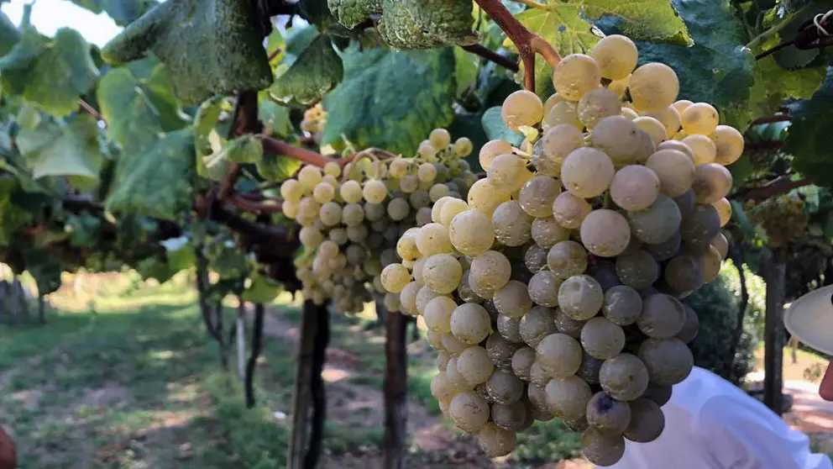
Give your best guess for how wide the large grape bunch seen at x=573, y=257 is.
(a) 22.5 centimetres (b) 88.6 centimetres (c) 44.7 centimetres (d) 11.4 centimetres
d
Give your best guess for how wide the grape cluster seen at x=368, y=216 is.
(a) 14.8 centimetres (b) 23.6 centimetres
a
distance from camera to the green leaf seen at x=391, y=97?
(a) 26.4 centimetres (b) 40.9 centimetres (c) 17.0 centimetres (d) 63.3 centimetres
d
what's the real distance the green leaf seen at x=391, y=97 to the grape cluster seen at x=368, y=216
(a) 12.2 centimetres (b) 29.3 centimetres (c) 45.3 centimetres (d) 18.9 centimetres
a
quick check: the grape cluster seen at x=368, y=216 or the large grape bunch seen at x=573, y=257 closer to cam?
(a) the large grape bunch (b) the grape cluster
a
